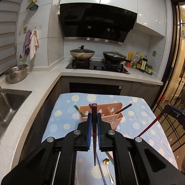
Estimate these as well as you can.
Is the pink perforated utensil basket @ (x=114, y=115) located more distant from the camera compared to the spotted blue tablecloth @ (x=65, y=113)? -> nope
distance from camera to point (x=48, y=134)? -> about 33.7cm
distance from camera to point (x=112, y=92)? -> about 100.6cm
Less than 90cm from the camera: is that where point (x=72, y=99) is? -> yep
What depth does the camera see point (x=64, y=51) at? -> about 124.4cm
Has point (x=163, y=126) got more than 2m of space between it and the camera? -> nope
